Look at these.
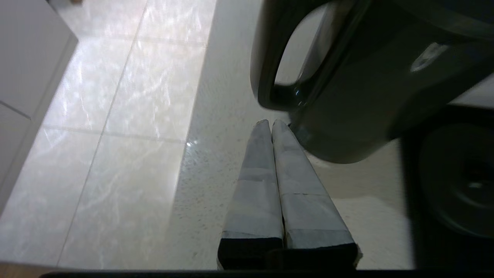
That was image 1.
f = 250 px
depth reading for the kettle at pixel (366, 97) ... 0.21 m
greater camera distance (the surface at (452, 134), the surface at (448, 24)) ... The surface at (452, 134)
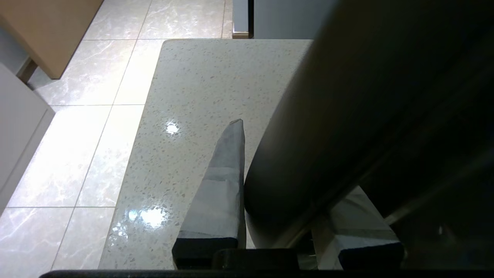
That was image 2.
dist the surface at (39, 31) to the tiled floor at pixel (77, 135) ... 0.70 m
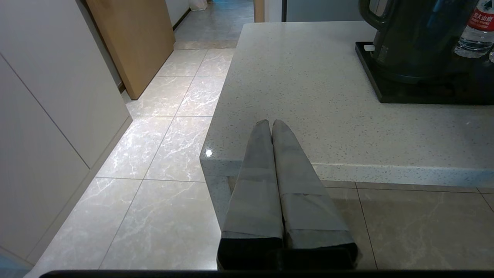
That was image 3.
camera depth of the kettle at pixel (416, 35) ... 0.45 m
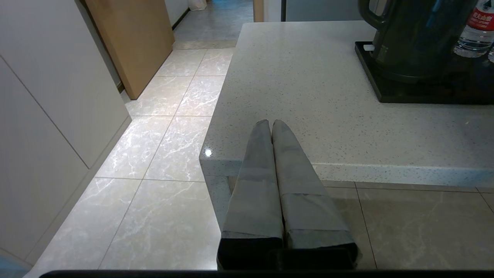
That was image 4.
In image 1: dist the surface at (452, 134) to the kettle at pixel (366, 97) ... 0.20 m
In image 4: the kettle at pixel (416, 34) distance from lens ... 0.45 m
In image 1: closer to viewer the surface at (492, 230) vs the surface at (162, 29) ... The surface at (492, 230)
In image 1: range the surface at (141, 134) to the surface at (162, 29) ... 0.70 m
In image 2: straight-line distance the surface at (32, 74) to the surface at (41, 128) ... 0.55 m
